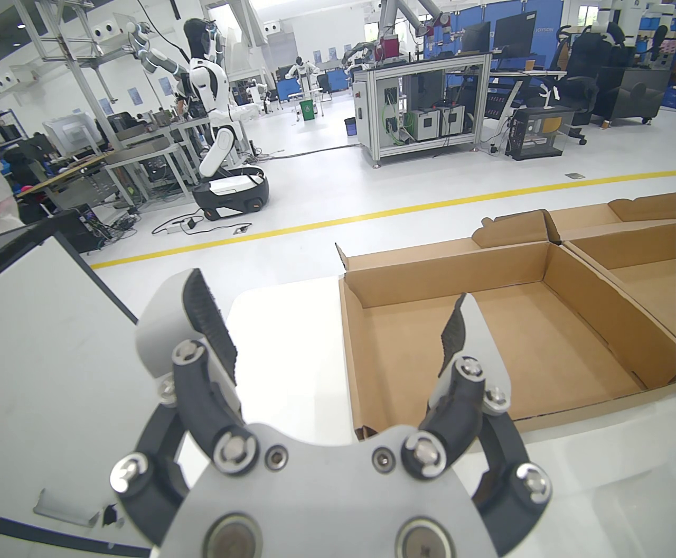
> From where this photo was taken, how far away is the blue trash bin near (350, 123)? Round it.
3.99 metres
